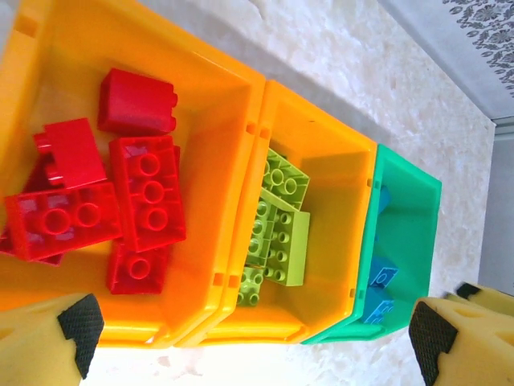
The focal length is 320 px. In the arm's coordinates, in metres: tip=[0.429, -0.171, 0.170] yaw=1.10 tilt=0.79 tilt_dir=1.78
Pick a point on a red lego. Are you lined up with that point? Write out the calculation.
Red lego: pixel (143, 162)
Spot straight below the gripper: (124, 251)
Offset right in the image ~ 0.003 m
Offset up in the image ~ 0.053 m
Image right, in the arm's axes = (cos(yaw), sin(yaw)) = (cos(1.10), sin(1.10)) = (0.454, 0.891)
Image up, in the arm's axes = (-sin(yaw), cos(yaw)) = (-0.891, 0.454)
Move = offset right * image right + offset up * image up = 0.003 * (0.454, 0.891) + 0.053 * (-0.891, 0.454) = (-0.046, 0.027) m
Goal = tip + move = (0.429, -0.171) + (-0.046, 0.027) = (0.383, -0.144) m
Distance to move = sqrt((-0.046)**2 + 0.027**2) = 0.053 m
Lined up (within 0.02 m)? 0.053 >= 0.02, so no
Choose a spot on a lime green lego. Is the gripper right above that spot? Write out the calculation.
Lime green lego: pixel (284, 269)
Spot straight below the gripper: (124, 251)
Offset right in the image ~ 0.127 m
Offset up in the image ~ -0.026 m
Image right, in the arm's axes = (cos(yaw), sin(yaw)) = (cos(1.10), sin(1.10)) = (0.454, 0.891)
Image up, in the arm's axes = (-sin(yaw), cos(yaw)) = (-0.891, 0.454)
Move = offset right * image right + offset up * image up = 0.127 * (0.454, 0.891) + (-0.026) * (-0.891, 0.454) = (0.081, 0.101) m
Goal = tip + move = (0.429, -0.171) + (0.081, 0.101) = (0.510, -0.070) m
Distance to move = sqrt(0.081**2 + 0.101**2) = 0.129 m
Lined up (within 0.02 m)? 0.129 >= 0.02, so no
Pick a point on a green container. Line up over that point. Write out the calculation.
Green container: pixel (404, 228)
Spot straight below the gripper: (124, 251)
Offset right in the image ~ 0.281 m
Offset up in the image ~ 0.002 m
Image right, in the arm's axes = (cos(yaw), sin(yaw)) = (cos(1.10), sin(1.10)) = (0.454, 0.891)
Image up, in the arm's axes = (-sin(yaw), cos(yaw)) = (-0.891, 0.454)
Move = offset right * image right + offset up * image up = 0.281 * (0.454, 0.891) + 0.002 * (-0.891, 0.454) = (0.126, 0.251) m
Goal = tip + move = (0.429, -0.171) + (0.126, 0.251) = (0.555, 0.080) m
Distance to move = sqrt(0.126**2 + 0.251**2) = 0.281 m
Lined up to begin with (within 0.02 m)? 0.281 >= 0.02, so no
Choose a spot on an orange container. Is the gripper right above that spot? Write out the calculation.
Orange container: pixel (65, 43)
Spot straight below the gripper: (124, 251)
Offset right in the image ~ -0.035 m
Offset up in the image ~ 0.118 m
Image right, in the arm's axes = (cos(yaw), sin(yaw)) = (cos(1.10), sin(1.10)) = (0.454, 0.891)
Image up, in the arm's axes = (-sin(yaw), cos(yaw)) = (-0.891, 0.454)
Move = offset right * image right + offset up * image up = -0.035 * (0.454, 0.891) + 0.118 * (-0.891, 0.454) = (-0.121, 0.022) m
Goal = tip + move = (0.429, -0.171) + (-0.121, 0.022) = (0.308, -0.149) m
Distance to move = sqrt((-0.121)**2 + 0.022**2) = 0.123 m
Lined up (within 0.02 m)? 0.123 >= 0.02, so no
